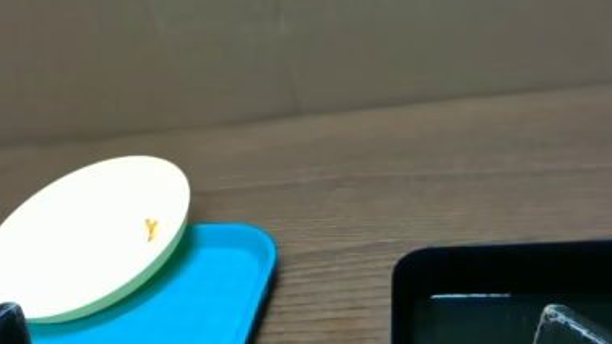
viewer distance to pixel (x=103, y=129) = 0.71 meters
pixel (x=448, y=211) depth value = 0.43 meters
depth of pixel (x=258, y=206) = 0.49 meters
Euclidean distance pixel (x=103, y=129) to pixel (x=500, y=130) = 0.51 meters
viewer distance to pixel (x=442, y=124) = 0.56 meters
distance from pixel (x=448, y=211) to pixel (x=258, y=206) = 0.17 meters
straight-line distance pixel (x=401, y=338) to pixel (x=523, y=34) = 0.39 meters
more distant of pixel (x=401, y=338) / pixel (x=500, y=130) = pixel (x=500, y=130)
